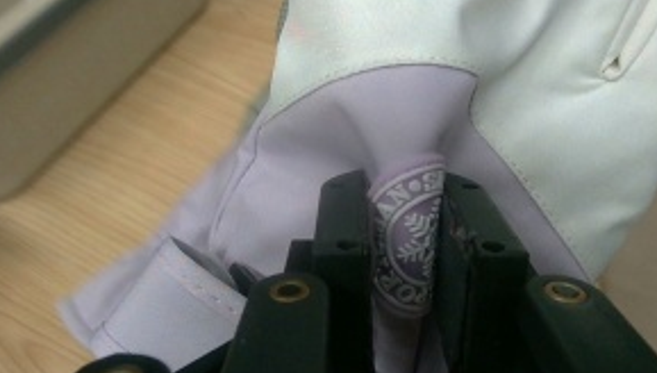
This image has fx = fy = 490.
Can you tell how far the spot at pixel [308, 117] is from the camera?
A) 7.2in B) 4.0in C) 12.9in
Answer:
B)
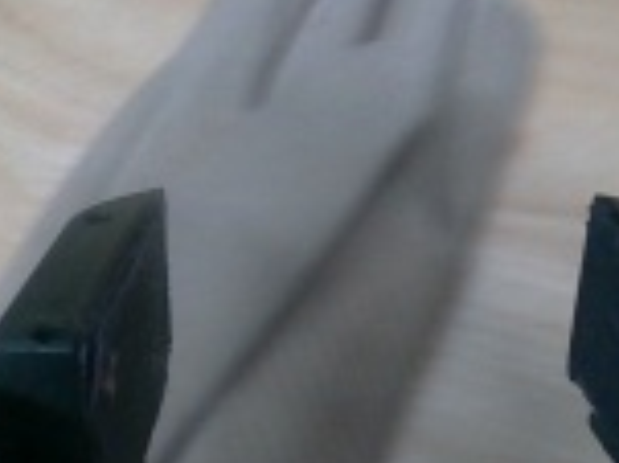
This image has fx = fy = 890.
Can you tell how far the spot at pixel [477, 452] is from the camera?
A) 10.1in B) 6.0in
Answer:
B)
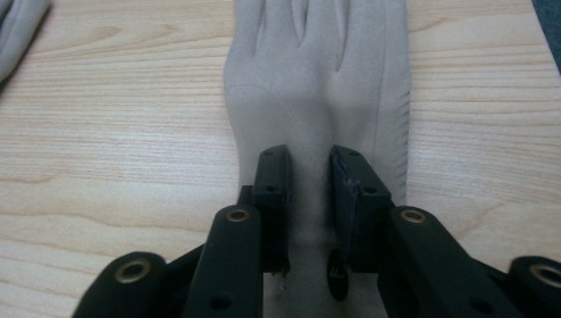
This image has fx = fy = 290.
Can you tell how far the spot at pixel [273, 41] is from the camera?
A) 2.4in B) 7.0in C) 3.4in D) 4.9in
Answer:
D)
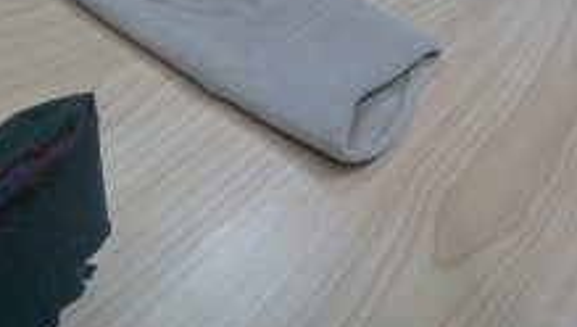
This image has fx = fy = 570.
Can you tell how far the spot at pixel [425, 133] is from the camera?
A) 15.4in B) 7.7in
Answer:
B)
